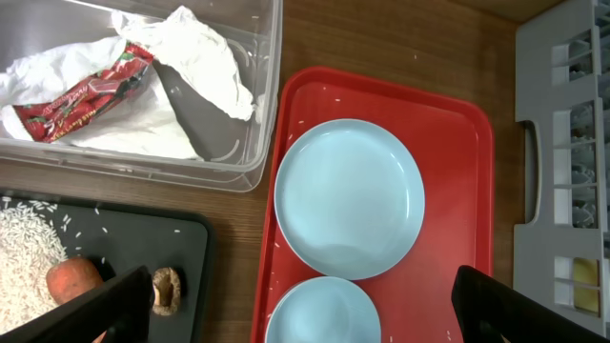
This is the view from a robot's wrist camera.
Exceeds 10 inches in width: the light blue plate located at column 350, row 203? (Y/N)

N

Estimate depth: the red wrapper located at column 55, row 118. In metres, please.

Around 0.277 metres.

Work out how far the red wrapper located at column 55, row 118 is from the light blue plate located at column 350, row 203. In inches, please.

Around 12.1 inches, point to point.

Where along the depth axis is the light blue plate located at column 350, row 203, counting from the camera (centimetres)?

That's 37.3 centimetres.

